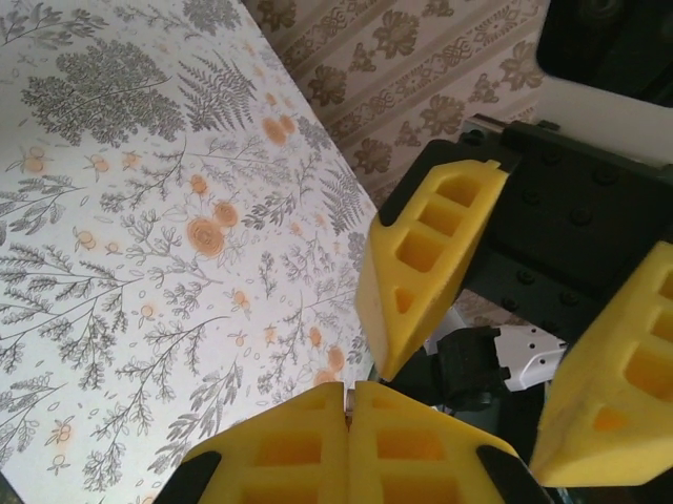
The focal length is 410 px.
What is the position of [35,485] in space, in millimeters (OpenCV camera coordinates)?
(-169, 129, 225)

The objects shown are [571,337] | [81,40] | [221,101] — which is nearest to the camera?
[571,337]

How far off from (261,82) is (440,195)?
51.6 centimetres

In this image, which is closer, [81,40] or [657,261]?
[657,261]

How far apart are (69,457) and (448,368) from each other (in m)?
0.365

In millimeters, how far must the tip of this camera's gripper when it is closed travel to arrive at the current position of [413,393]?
439

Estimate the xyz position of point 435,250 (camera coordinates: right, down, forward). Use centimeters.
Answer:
(2.6, -0.1, 10.9)

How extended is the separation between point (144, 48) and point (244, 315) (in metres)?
0.289

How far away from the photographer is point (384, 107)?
2.203ft

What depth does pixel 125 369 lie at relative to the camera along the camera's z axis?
0.935 ft

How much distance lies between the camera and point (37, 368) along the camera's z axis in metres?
0.245

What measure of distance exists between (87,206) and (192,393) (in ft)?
0.537

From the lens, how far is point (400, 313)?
0.100 meters

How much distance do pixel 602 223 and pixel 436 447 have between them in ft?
0.317

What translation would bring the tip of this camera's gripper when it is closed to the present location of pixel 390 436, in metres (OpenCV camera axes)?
(0.007, -0.003, -0.023)

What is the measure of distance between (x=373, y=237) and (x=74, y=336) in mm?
248

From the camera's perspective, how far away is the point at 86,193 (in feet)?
1.015

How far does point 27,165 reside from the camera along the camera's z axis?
283mm

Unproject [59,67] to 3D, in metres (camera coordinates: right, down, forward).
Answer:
(-0.228, -0.151, 0.330)

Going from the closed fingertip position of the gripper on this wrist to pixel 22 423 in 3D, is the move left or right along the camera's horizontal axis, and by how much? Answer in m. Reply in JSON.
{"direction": "left", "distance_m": 0.182}

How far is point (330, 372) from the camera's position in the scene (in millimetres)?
455

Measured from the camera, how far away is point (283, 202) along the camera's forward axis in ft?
1.646

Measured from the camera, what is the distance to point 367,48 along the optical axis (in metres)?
0.634

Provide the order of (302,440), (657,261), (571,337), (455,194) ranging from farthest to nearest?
(571,337) > (455,194) > (657,261) > (302,440)

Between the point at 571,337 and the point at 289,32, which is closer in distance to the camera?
the point at 571,337

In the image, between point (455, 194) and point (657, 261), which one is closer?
point (657, 261)

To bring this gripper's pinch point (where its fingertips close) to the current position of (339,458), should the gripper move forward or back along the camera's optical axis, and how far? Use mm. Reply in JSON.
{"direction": "back", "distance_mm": 32}
